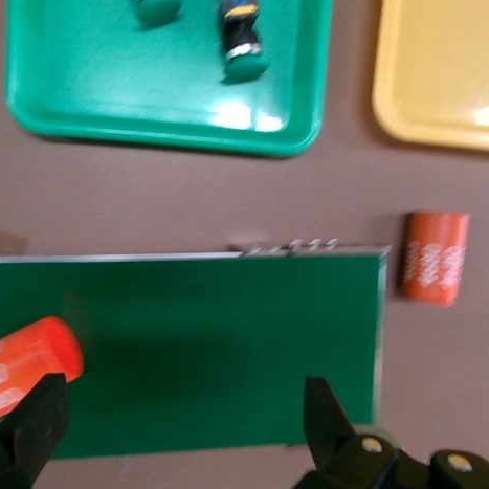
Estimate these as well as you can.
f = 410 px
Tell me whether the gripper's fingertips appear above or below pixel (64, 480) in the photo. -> above
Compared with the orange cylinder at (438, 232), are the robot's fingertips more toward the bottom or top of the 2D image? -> bottom
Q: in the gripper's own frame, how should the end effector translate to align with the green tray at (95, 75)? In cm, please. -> 8.8 cm to the left and 17.5 cm up
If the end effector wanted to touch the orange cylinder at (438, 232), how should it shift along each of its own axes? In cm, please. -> 21.1 cm to the right, 4.2 cm up and 20.1 cm forward
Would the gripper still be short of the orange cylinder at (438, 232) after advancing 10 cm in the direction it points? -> yes
